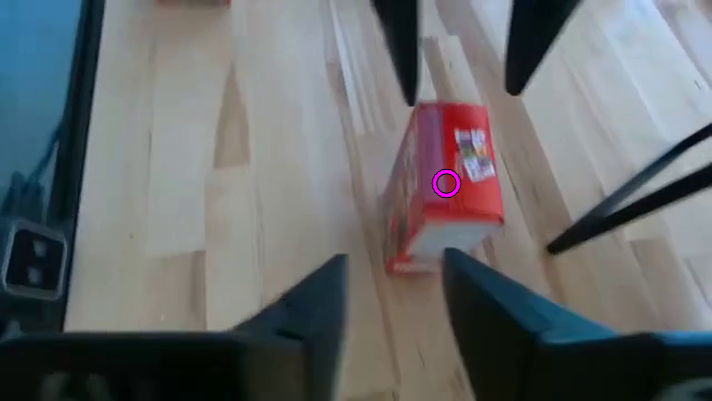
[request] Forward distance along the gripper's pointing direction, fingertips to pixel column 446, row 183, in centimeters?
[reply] About 7.5 centimetres
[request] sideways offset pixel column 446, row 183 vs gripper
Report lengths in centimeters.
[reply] Right 3.1 centimetres
